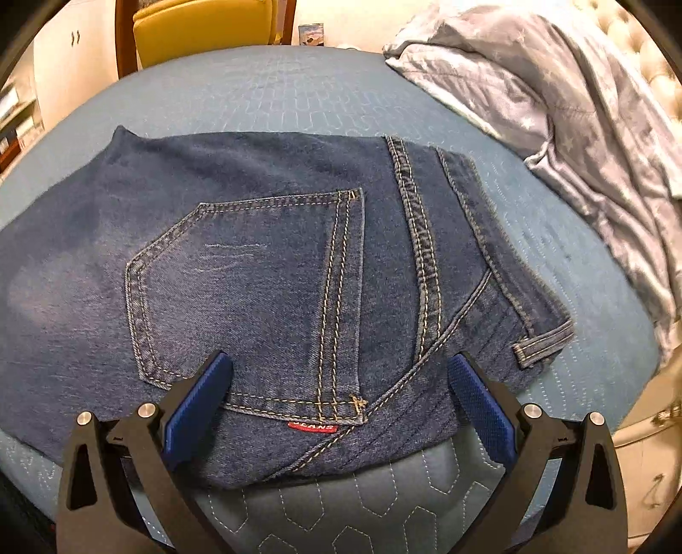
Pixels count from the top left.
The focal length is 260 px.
I need to know which of the surface at (469, 223) and the back pocket near (246, 281) is farther from the camera.
surface at (469, 223)
Any jeans in view?
Yes.
Given the red label and the surface at (328, 181), return the one closer to the camera.
red label
What's the camera's distance to the surface at (392, 346)? (Unit: cm) Digits only.
11.8
Depth of the surface at (330, 79) from the viewer? (Unit: cm) Digits only.
44.5
